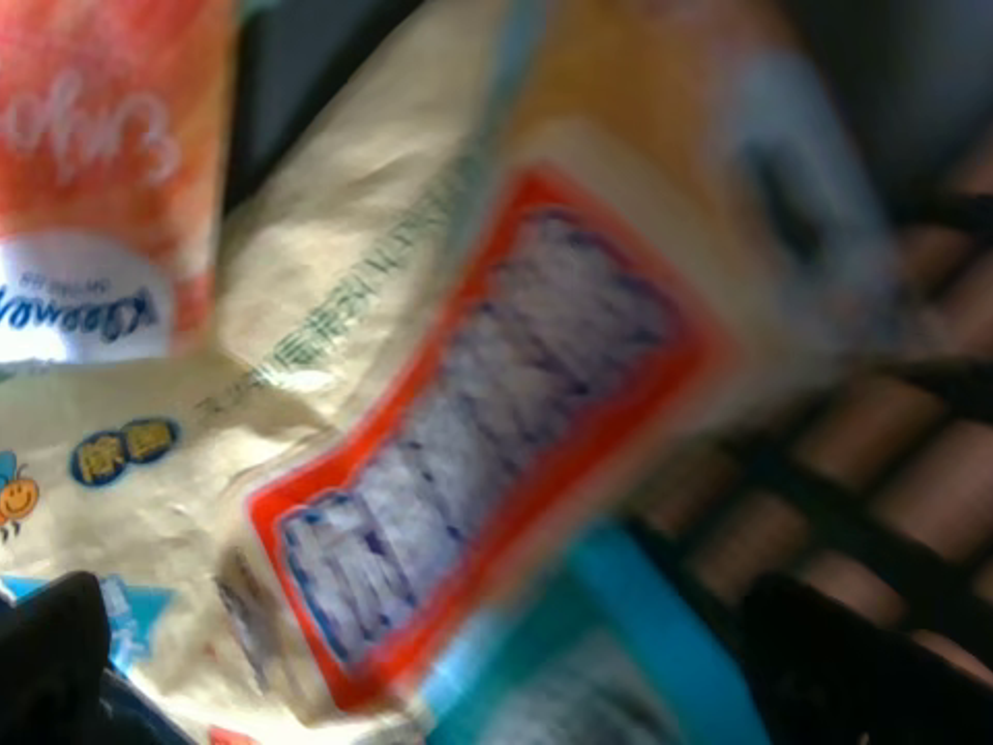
Relative to my fingers, the orange packet at (15, 116) is on my left.
Depth-wise, along the approach, the orange packet at (15, 116) lies in front of the fingers by 6.2 centimeters.
